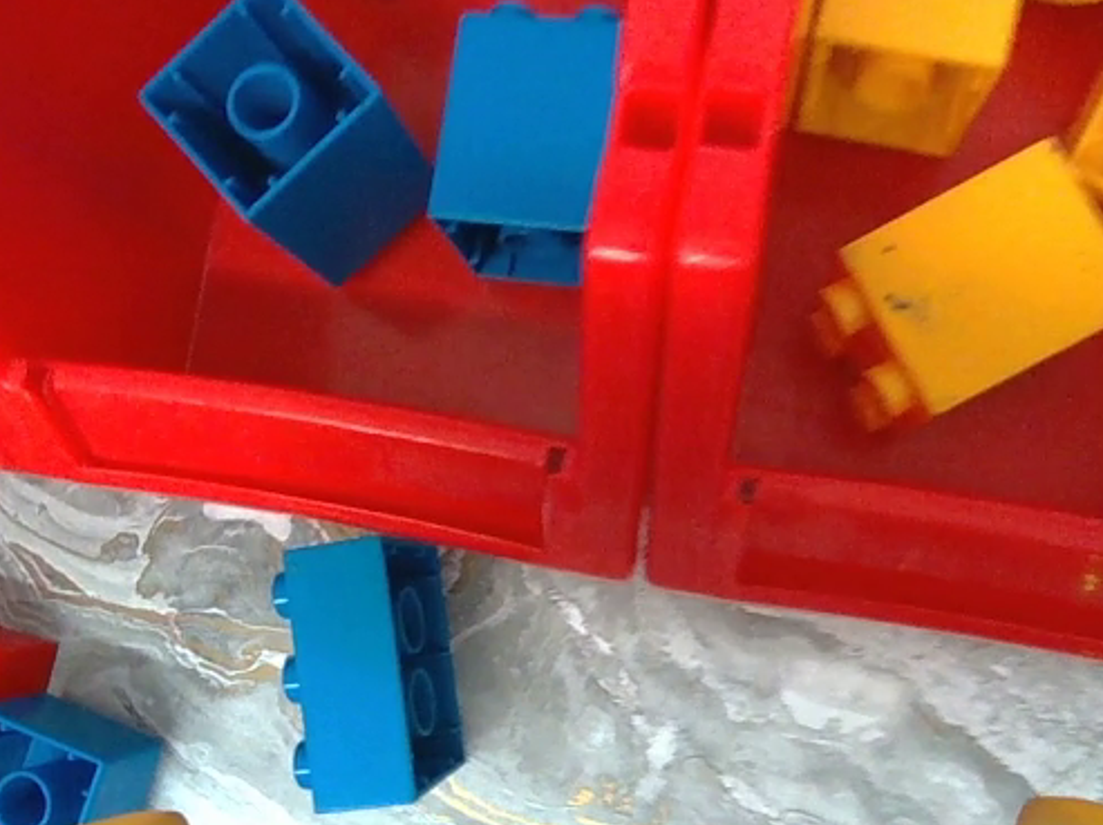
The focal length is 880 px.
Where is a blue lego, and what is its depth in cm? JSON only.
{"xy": [43, 765], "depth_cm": 17.5}
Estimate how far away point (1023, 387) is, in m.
0.169
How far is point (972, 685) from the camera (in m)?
0.170
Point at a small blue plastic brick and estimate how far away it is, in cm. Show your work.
Pixel: (276, 115)
Endpoints: (231, 199), (363, 72)
Span in the image = √((363 − 231)² + (199 − 72)²) = 183 px
Physical span ≈ 3.2 cm
Depth = focal length × physical span / span in the image = 880 × 3.2 / 183 = 15.4 cm
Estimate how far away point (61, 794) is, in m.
0.173
